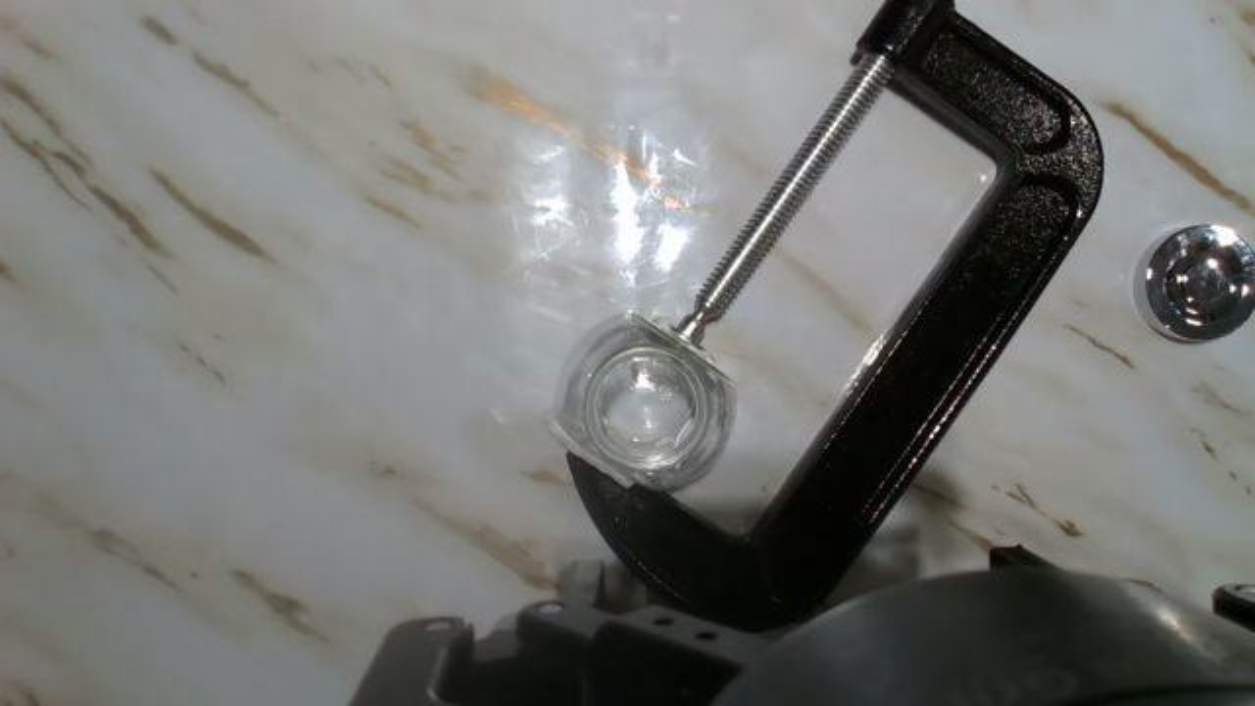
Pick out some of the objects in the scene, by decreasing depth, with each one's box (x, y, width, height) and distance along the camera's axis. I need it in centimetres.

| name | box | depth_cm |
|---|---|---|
| clear glass jar | [551, 314, 184, 178] | 42.5 |
| round silver metal object | [1135, 226, 120, 115] | 41.7 |
| black C-clamp | [569, 0, 533, 630] | 40.8 |

